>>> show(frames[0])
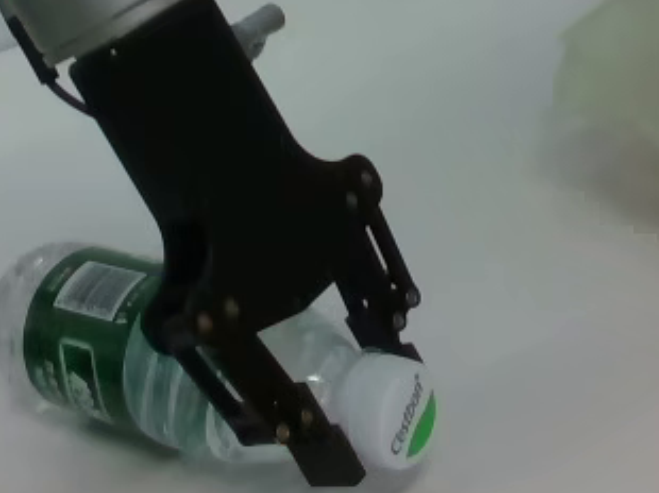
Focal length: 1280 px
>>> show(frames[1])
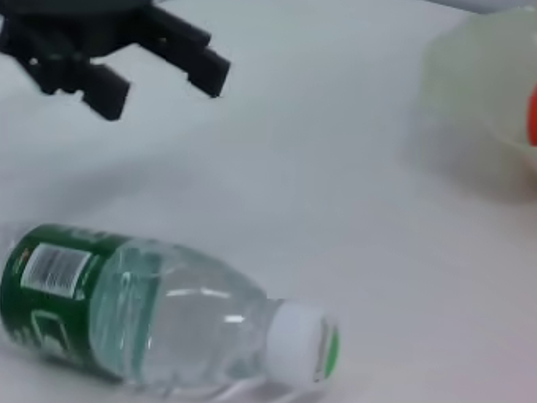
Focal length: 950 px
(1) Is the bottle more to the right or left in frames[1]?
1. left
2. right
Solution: 1
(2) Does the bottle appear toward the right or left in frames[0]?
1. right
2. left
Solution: 2
